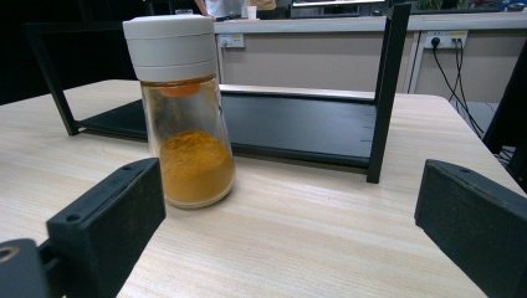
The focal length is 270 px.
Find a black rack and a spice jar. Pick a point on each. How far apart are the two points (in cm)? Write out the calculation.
Black rack: at (328, 129), depth ≈ 41.4 cm
Spice jar: at (170, 42), depth ≈ 19.9 cm
Gap in the image plane ≈ 17.5 cm
Depth gap = 41.4 - 19.9 = 21.5 cm
Distance = √(gap in the image plane² + depth gap²) = √(17.5² + 21.5²) = 27.7 cm
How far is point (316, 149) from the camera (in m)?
0.354
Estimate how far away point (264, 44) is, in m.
1.613
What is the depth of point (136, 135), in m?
0.410
